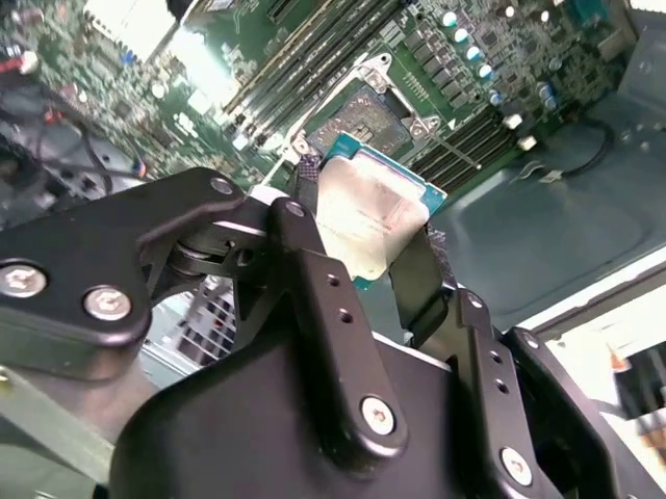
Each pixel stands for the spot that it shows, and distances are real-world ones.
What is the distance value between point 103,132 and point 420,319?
0.29 m

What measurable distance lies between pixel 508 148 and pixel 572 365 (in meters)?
0.22

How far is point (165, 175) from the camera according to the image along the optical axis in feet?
1.07

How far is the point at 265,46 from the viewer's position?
0.27 meters

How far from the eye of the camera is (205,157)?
31.6 centimetres

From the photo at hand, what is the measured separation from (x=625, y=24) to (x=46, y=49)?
36.4 centimetres

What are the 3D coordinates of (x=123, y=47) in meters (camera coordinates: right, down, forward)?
(-0.139, -0.134, 0.274)

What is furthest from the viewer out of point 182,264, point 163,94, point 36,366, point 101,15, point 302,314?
point 163,94

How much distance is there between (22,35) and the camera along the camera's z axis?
0.27 meters

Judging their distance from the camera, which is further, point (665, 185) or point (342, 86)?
point (342, 86)

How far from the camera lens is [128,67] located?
28.2 centimetres

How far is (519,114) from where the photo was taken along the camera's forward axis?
28.6 centimetres

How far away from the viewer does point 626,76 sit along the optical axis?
0.740 feet

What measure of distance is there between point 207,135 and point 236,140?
32 millimetres

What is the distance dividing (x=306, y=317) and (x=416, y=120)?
0.24m

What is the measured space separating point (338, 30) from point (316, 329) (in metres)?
0.24

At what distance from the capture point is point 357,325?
0.258 feet

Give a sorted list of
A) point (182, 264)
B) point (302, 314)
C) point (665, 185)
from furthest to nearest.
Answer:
point (665, 185), point (182, 264), point (302, 314)

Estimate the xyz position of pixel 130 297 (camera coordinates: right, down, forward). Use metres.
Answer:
(-0.032, 0.008, 0.065)

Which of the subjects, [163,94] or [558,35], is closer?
[558,35]

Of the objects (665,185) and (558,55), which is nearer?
(665,185)

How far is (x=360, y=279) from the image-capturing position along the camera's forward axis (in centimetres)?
16.3

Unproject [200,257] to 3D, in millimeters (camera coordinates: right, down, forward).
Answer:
(-32, 2, 101)
